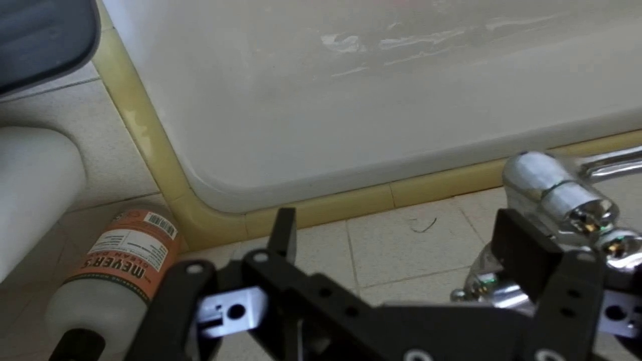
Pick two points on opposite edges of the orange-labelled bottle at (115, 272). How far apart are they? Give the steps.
Real span ≈ 11.2 cm
Opposite edges: (86, 328), (150, 209)
Span in pixels = √((150 - 86)² + (328 - 209)²) = 135 px
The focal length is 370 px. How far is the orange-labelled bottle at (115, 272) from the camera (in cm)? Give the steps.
Distance = focal length · real span / span in pixels = 370 · 11.2 / 135 = 30.7 cm
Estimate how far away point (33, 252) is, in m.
0.372
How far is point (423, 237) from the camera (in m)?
0.324
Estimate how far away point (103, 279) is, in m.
0.261
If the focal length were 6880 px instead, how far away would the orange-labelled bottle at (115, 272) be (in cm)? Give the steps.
Distance = focal length · real span / span in pixels = 6880 · 11.2 / 135 = 570.8 cm
